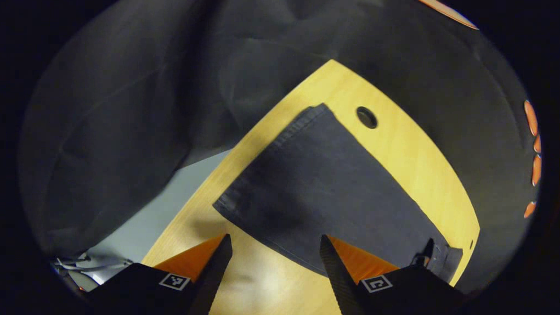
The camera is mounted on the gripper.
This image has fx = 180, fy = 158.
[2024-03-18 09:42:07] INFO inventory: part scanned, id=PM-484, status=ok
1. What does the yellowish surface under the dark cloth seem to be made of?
Light-coloured wood
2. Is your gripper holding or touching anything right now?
No, your question finds my gripper open, with nothing between its fingers.
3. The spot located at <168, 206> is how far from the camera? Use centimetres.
81.4 cm.
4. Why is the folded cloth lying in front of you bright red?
The cloth isn't bright red; it's a dark grey or black colour.
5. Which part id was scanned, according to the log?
The log gives the scanned part's id as PM-484.
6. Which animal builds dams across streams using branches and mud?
Beavers build dams across streams with branches and mud.
